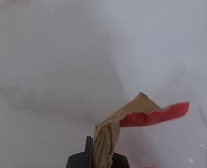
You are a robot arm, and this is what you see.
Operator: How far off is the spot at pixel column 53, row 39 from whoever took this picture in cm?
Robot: 30.0
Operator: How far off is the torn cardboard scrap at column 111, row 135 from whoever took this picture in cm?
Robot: 9.8
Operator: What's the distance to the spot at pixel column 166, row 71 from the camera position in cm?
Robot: 20.9
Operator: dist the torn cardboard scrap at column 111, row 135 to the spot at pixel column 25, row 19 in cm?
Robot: 42.0
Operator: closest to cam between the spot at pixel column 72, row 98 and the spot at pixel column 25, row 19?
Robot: spot at pixel column 72, row 98
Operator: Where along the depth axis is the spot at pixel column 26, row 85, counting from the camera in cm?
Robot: 25.8
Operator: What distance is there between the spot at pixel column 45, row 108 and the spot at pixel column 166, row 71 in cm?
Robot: 17.7
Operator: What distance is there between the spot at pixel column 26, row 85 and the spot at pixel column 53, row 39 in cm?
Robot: 10.4
